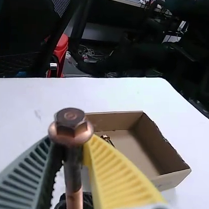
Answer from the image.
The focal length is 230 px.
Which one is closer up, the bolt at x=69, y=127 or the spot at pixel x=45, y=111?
the bolt at x=69, y=127
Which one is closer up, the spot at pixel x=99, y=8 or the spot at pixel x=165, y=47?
the spot at pixel x=165, y=47
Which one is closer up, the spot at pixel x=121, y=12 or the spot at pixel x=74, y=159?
the spot at pixel x=74, y=159
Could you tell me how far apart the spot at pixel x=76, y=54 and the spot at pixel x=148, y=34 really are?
0.71m
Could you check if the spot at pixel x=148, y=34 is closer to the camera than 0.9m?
no
